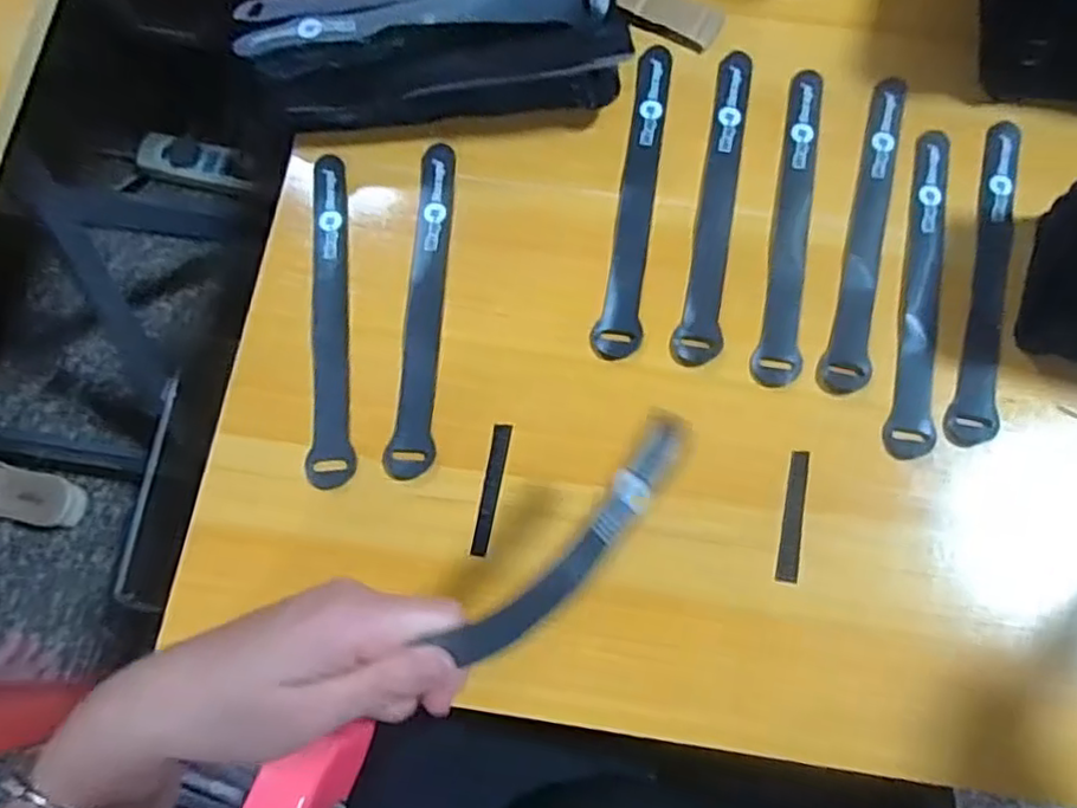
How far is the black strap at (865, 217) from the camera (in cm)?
41.7
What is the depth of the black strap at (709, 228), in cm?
42.3
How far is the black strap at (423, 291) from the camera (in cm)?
41.0
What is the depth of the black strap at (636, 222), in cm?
42.5
